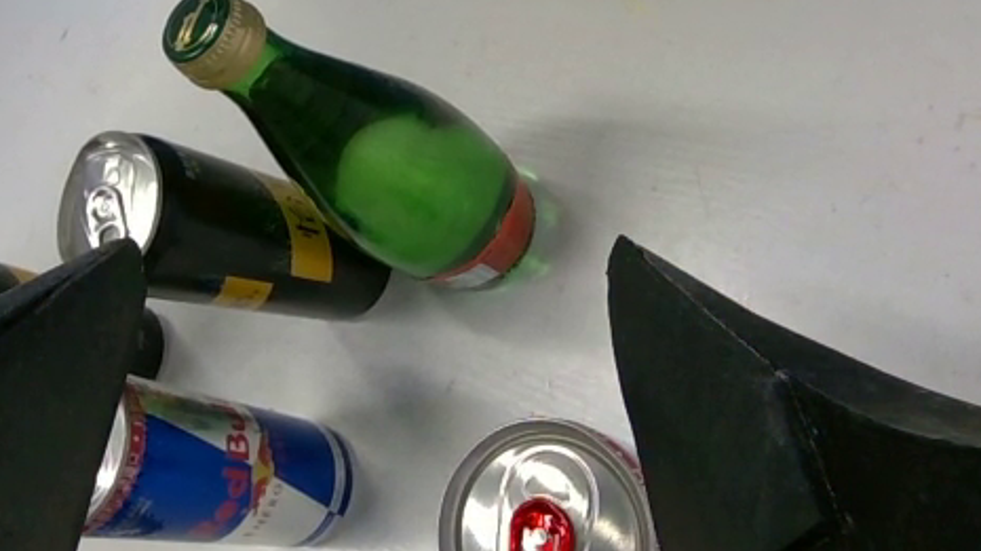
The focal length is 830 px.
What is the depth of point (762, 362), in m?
0.09
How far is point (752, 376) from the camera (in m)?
0.09
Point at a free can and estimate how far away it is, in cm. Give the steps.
Pixel: (199, 469)
Edge pixels: (211, 540), (244, 405)
Span in the image = sqrt((244 - 211)**2 + (540 - 405)**2) = 139 px
True span ~ 4.9 cm
Depth = focal length * true span / span in the image = 830 * 4.9 / 139 = 29.3 cm
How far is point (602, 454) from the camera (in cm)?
18.6
